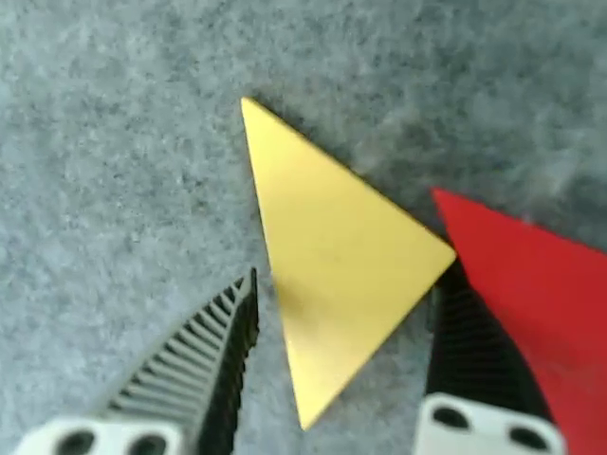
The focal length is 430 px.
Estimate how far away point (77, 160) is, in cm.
13.2
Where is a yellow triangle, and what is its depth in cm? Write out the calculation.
Location: (332, 274)
Opposite edges: (270, 264), (434, 233)
Size in the image = √((434 - 270)² + (264 - 233)²) = 167 px
Actual size ≈ 4.5 cm
Depth = focal length · actual size / size in the image = 430 · 4.5 / 167 = 11.6 cm
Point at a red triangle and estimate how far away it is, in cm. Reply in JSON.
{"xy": [540, 294], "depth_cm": 11.0}
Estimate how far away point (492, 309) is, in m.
0.114
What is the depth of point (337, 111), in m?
0.111
